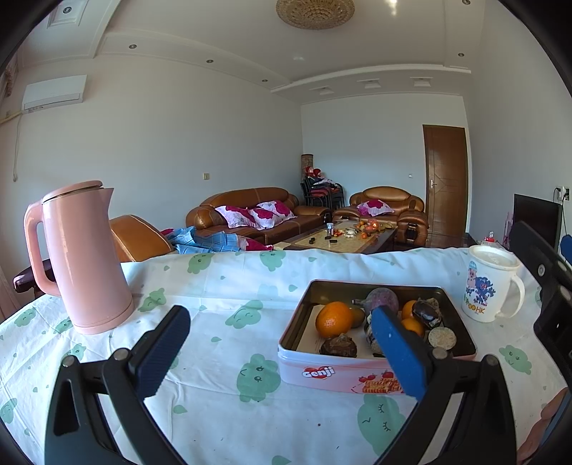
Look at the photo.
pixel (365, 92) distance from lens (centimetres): 330.8
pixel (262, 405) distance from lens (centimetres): 16.0
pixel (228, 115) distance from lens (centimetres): 288.2
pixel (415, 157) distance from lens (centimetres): 327.8
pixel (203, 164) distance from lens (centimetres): 270.4
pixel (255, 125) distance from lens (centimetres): 335.3
